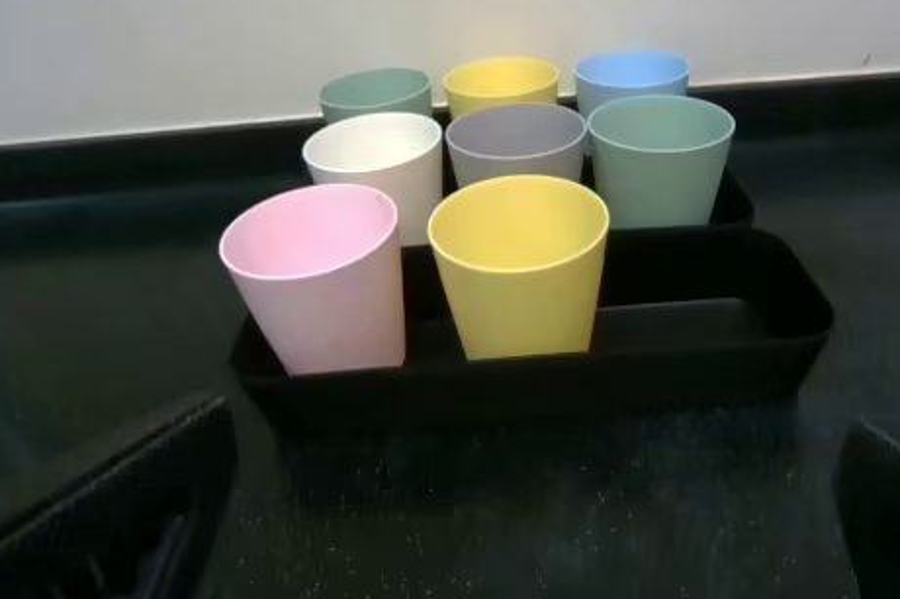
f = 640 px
Prompt: I'm curious how wide the pink cup at pixel 315,276 is. [mm] Just the number.
Response: 64

